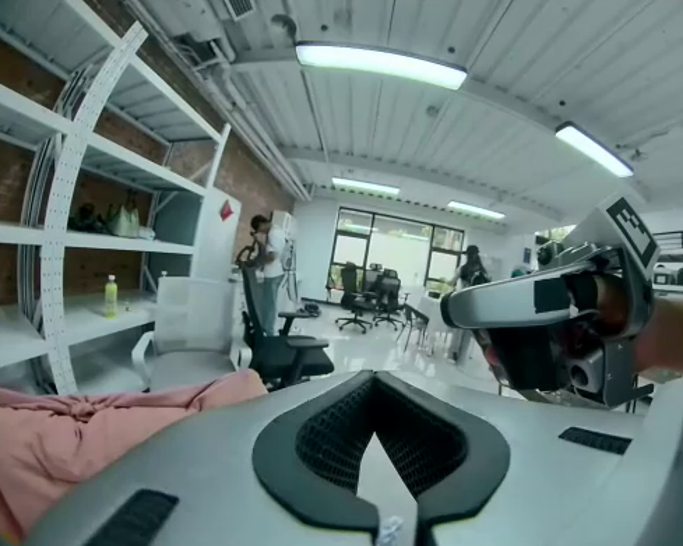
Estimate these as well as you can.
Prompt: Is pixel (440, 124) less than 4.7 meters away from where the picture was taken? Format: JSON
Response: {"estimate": true}

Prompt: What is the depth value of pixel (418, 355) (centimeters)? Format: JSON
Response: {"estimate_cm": 271.4}

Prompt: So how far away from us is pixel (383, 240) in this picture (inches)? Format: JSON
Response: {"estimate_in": 193.4}

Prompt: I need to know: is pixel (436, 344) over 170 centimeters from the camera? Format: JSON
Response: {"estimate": true}

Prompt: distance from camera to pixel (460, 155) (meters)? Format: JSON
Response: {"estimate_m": 2.520}

